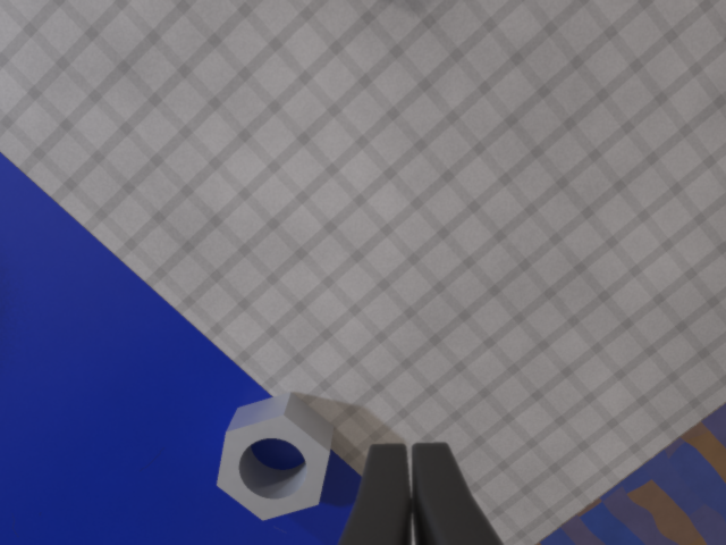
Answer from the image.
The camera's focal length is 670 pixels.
Q: The surface at (719, 427) is further than the surface at (60, 400) by how much? Answer in a sentence.
A: Seen from the camera, the surface at (719, 427) lies further off than the surface at (60, 400) by about 1.018 m.
Q: Looking at this photo, what's the depth of the nut @ (264, 480)? Answer in a sentence.
A: The estimated depth of the nut @ (264, 480) from the camera is 0.218 m.
Q: Tell me the distance between the nut @ (264, 480) and the surface at (547, 430). Answer in a sentence.
A: Measured in 3D, the distance from the nut @ (264, 480) to the surface at (547, 430) is 0.094 m.
Q: 0.09 m — is the surface at (297, 374) closer than that to the camera?
A: no
Q: Taking 0.3 m as the threshold, is the surface at (605, 93) beyond it from the camera?
A: no
Q: Compute the norm of the vector from the surface at (422, 417) to the surface at (605, 93). Answer in a sentence.
A: As the crow flies, the surface at (422, 417) to the surface at (605, 93) is 0.116 m.
